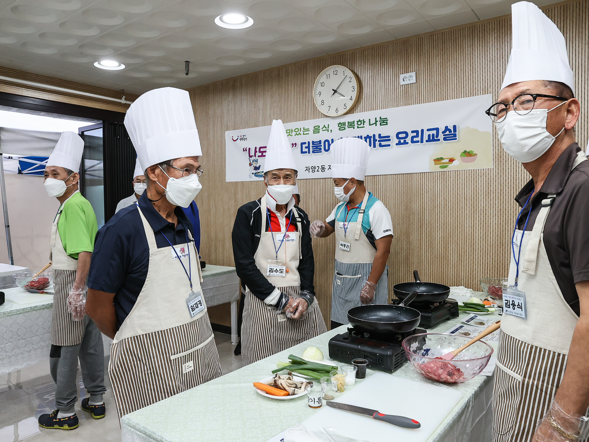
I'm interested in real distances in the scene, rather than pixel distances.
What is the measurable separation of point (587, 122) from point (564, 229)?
2.37 metres

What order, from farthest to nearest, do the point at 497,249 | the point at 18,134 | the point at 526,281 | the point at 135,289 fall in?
the point at 18,134 → the point at 497,249 → the point at 135,289 → the point at 526,281

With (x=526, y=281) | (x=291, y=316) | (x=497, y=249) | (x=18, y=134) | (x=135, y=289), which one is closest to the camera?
(x=526, y=281)

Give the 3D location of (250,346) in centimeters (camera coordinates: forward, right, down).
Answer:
(268, -29, 82)

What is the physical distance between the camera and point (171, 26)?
11.1 ft

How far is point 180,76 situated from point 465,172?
328cm

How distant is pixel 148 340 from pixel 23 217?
17.0ft

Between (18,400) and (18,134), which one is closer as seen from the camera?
(18,400)

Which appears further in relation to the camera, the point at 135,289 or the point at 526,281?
the point at 135,289

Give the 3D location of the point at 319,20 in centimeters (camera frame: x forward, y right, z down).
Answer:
(329, 20, -161)

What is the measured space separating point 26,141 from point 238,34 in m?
3.26

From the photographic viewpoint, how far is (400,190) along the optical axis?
12.1 feet

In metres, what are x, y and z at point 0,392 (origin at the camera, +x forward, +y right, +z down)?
(3.45, -2.50, 1.45)

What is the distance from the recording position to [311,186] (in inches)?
168

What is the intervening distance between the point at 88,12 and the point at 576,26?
11.8 feet

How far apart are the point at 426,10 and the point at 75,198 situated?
2.98 meters

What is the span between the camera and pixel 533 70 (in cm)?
126

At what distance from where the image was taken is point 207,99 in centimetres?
509

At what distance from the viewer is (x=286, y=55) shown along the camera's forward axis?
4.06m

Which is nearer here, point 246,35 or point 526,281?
point 526,281

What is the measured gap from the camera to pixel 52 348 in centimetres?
302

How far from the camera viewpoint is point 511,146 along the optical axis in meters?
1.26

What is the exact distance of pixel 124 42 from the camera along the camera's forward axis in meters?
3.68
